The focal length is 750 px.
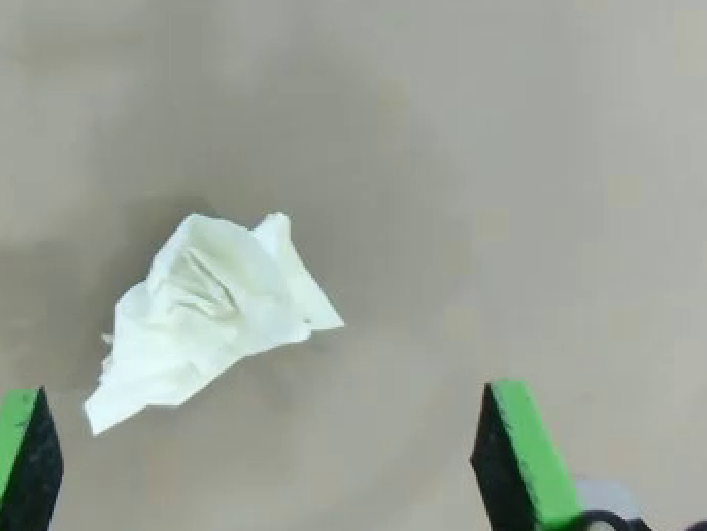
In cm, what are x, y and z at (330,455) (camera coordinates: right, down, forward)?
(-0.7, 6.7, 25.7)

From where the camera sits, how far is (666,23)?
0.795 feet

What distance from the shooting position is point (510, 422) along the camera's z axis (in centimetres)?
12.8

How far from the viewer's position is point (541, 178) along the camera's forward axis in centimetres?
24.6

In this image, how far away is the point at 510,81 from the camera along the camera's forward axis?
0.234m

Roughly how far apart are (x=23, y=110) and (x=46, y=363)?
8.1cm

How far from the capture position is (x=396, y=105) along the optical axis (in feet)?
0.747

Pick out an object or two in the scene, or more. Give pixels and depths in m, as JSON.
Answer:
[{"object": "scrap", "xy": [213, 309], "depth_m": 0.215}]

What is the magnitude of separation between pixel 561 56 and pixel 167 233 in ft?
0.459

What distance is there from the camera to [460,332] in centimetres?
25.5

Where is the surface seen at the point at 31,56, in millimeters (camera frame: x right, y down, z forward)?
(-93, -60, 198)

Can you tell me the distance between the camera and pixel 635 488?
29.8 cm

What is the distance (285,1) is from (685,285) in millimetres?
184

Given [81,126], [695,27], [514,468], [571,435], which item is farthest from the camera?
[571,435]

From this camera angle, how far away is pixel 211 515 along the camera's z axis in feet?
0.832

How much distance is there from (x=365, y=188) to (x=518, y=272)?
0.063 meters

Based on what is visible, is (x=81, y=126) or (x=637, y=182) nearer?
(x=81, y=126)

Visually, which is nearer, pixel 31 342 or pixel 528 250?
pixel 31 342
